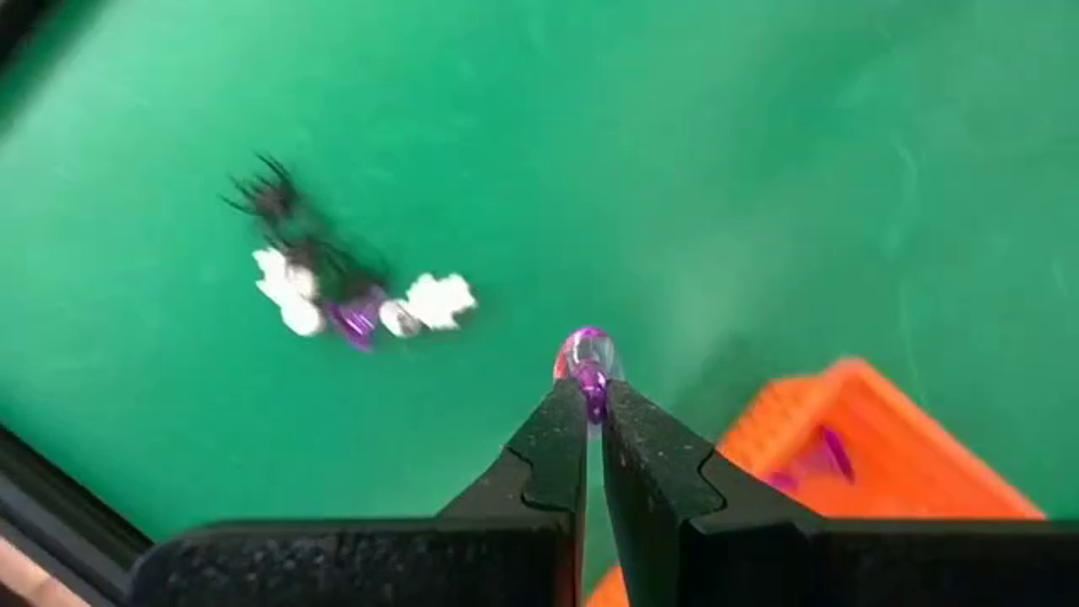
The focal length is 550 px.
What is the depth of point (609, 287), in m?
0.226
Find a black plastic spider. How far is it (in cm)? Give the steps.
Position in the image: (272, 196)
Endpoints: (251, 215), (282, 166)
Apparent size = sqrt((282 - 251)^2 + (215 - 166)^2) = 58 px
True size ≈ 2.3 cm
Distance from the camera = focal length * true size / apparent size = 550 * 2.3 / 58 = 21.8 cm
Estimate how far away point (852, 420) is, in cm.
20.3
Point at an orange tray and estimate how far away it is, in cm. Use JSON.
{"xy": [833, 437], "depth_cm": 22.2}
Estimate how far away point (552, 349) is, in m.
0.227
